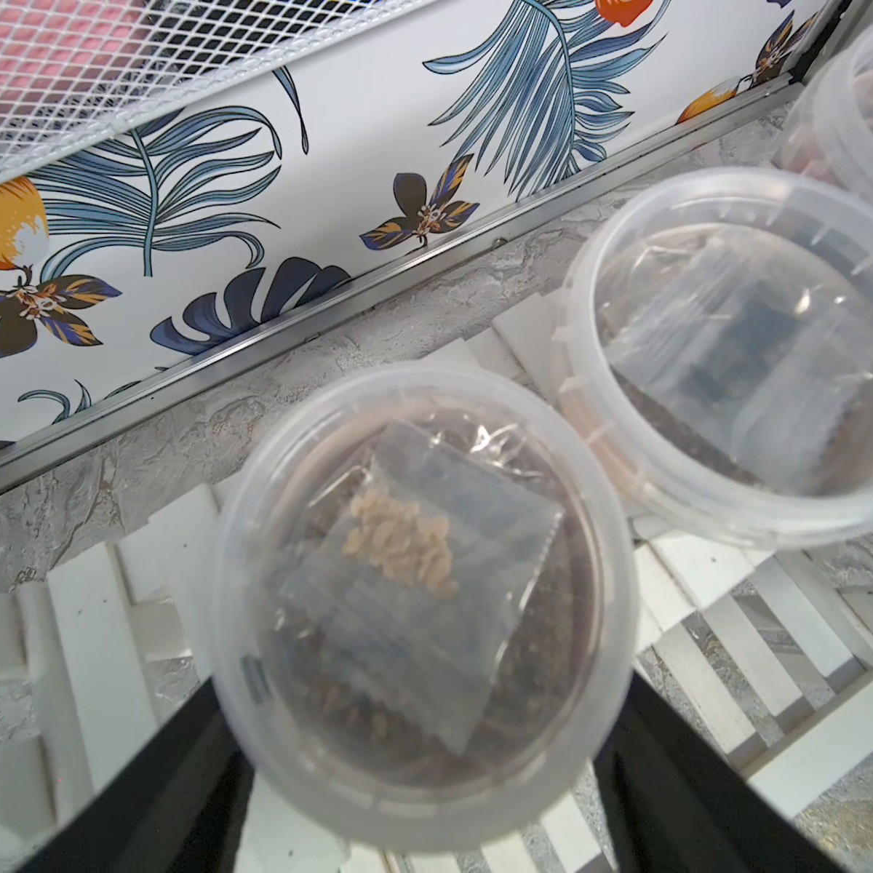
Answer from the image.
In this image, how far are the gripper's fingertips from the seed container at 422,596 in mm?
Approx. 27 mm.
